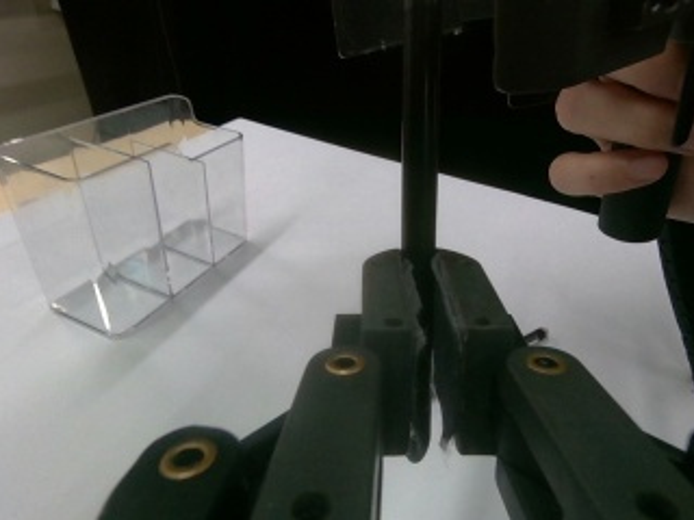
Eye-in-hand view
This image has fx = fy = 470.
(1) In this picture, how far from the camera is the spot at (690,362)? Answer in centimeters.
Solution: Its depth is about 26.0 cm.
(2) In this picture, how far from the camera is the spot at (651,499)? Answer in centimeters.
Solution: Its depth is about 4.5 cm.
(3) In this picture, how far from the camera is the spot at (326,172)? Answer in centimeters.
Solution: Its depth is about 46.5 cm.
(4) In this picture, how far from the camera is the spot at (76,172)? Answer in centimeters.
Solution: Its depth is about 26.2 cm.
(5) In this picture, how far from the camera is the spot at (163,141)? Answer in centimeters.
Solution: Its depth is about 30.6 cm.
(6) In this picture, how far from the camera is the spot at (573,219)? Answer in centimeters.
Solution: Its depth is about 43.4 cm.
